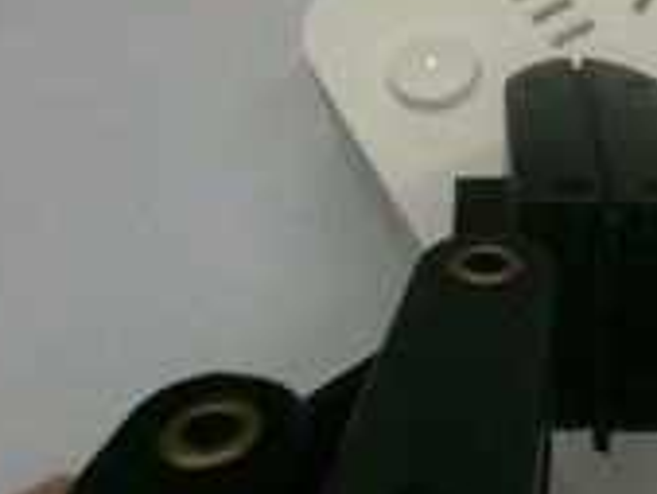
Q: At what distance from the camera does the spot at (99, 414) appear? Answer in millimetres.
A: 165
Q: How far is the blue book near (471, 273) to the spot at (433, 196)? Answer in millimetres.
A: blue book not visible
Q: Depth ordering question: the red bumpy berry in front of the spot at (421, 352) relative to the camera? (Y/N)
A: not in frame
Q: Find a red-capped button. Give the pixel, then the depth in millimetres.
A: not found
Q: how far away is the spot at (219, 204) from the camera in this shot
Answer in millimetres.
A: 180
